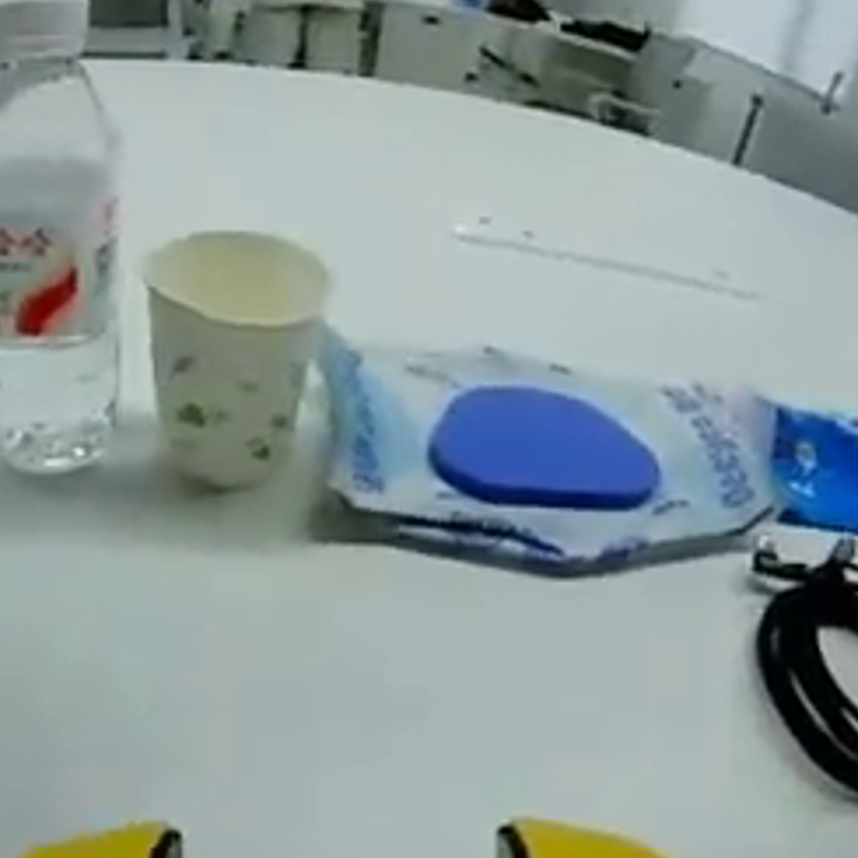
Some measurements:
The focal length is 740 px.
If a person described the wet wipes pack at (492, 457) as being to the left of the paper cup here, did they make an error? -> yes
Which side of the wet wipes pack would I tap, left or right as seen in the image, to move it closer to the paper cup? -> right
